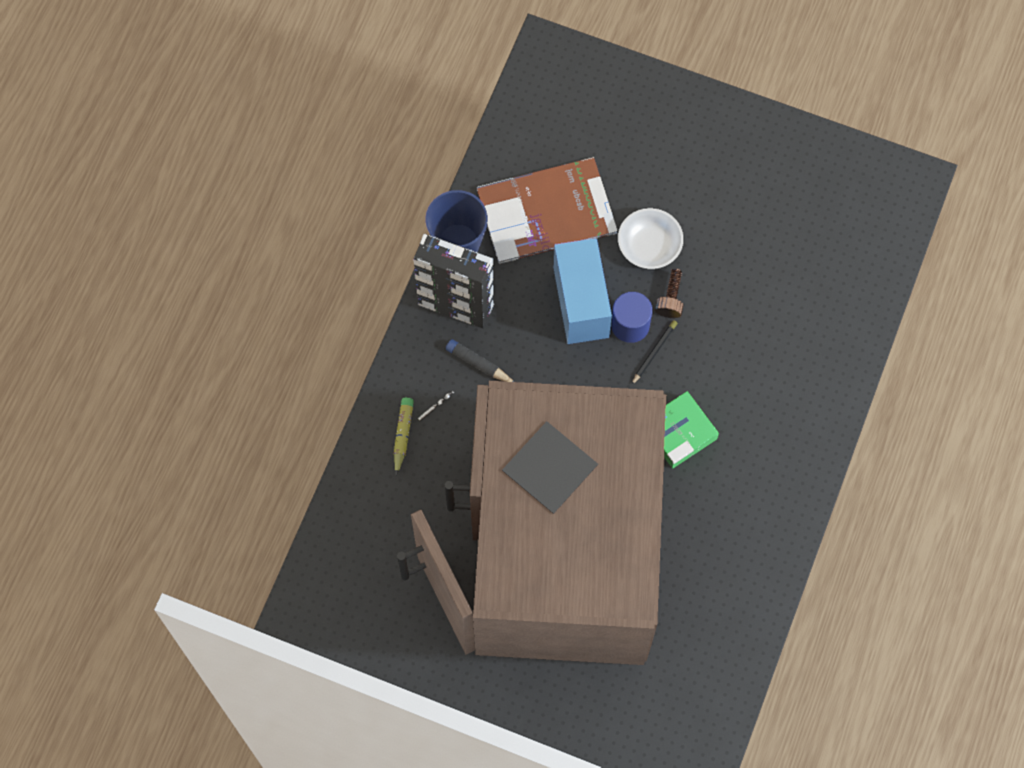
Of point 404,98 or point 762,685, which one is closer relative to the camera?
point 762,685

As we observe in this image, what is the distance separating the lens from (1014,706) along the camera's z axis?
143.01 inches

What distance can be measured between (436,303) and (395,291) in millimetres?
894

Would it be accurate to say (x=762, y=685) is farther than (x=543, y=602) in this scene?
Yes

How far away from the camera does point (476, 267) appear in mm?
2858

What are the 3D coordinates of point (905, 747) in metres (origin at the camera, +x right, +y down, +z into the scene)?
(0.662, 0.611, 3.610)

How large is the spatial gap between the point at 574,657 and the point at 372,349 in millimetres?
1138

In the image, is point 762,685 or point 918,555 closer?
point 762,685

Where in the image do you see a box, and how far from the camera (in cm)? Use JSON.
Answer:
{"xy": [454, 280], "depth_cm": 288.2}

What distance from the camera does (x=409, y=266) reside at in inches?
153.32

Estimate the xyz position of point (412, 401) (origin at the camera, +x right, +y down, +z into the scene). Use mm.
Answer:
(-138, 24, 2967)

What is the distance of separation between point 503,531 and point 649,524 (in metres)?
0.183

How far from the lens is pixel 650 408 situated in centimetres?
274.3

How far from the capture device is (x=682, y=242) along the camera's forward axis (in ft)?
9.939

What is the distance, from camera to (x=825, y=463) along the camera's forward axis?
2951mm

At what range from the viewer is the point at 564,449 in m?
2.721

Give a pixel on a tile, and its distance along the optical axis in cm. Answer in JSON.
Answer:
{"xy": [550, 467], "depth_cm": 271.4}

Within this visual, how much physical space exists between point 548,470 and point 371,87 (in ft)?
4.895

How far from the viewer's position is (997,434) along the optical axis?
3.791m
